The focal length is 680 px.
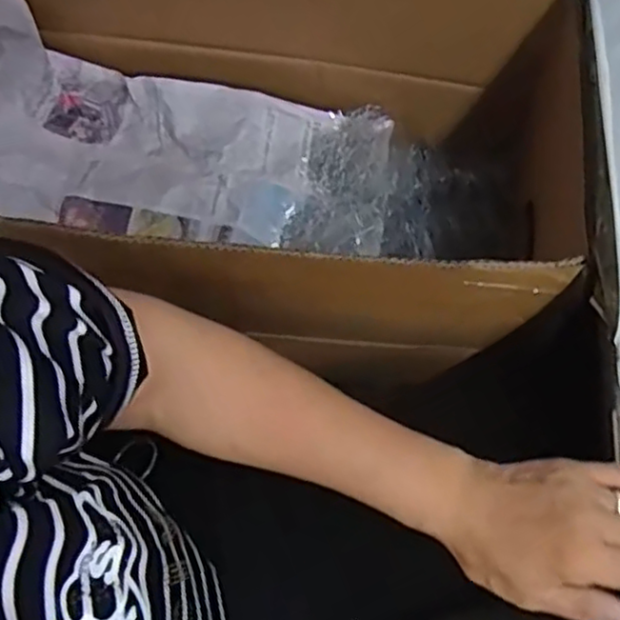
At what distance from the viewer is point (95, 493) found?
32.5cm

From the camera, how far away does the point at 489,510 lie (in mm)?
392

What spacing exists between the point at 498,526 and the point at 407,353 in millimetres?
260

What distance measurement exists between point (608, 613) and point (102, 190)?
24.00 inches

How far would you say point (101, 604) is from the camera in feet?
0.988

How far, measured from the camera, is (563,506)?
0.370 meters

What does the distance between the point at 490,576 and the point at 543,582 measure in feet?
0.096

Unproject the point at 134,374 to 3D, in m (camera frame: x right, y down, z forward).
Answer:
(-0.084, 0.031, 0.365)

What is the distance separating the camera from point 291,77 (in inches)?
30.80

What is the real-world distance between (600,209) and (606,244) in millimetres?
34

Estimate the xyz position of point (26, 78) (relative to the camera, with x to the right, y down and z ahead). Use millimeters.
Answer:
(-289, -246, 759)

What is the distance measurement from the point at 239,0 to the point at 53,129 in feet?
0.861

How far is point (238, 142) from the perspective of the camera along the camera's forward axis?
767 mm

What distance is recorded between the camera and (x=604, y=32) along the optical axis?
55.3 cm

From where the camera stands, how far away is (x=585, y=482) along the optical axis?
384 millimetres

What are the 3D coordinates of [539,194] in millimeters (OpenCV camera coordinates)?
(270, -134, 754)

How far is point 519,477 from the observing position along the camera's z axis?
0.398 meters
